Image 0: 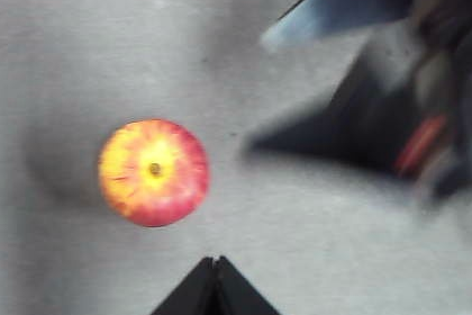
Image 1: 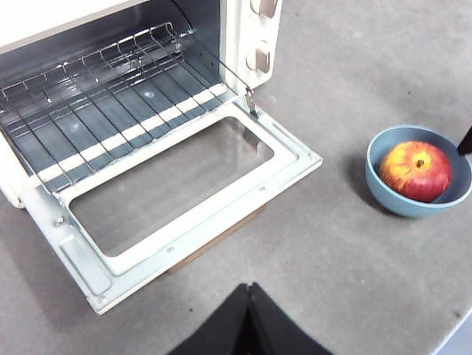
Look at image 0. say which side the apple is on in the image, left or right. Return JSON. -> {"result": "left"}
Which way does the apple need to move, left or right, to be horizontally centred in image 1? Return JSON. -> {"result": "left"}
